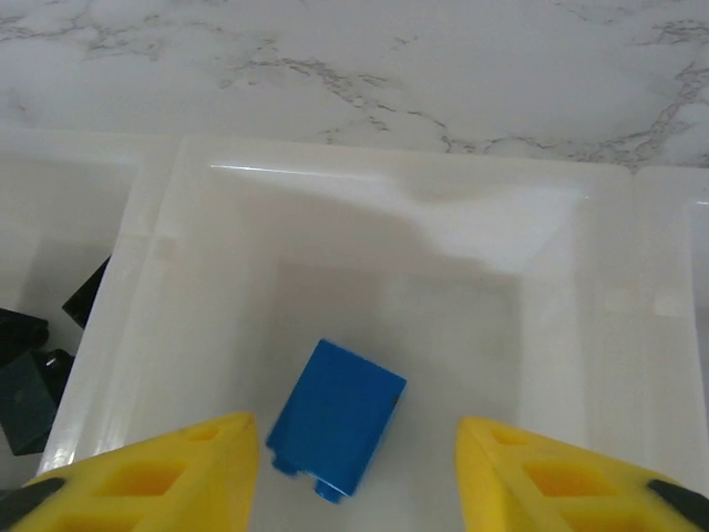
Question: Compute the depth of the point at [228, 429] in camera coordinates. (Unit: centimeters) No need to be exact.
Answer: Roughly 8 centimetres from the viewpoint.

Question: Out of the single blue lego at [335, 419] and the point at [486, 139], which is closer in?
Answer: The single blue lego at [335, 419], I think.

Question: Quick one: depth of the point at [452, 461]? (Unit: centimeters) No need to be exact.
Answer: 16 centimetres or so.

